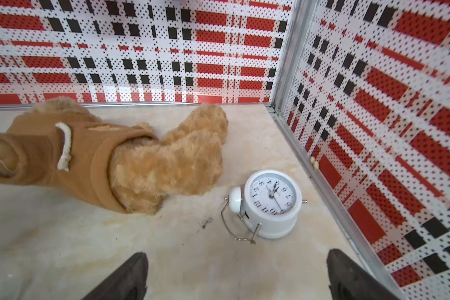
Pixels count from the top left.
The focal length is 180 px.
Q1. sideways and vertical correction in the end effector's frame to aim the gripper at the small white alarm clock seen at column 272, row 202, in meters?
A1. The gripper should go 0.053 m to the right and 0.082 m down.

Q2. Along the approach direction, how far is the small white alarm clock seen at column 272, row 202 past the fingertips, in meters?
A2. Approx. 0.155 m.

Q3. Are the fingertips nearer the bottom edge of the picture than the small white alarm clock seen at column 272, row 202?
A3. Yes.

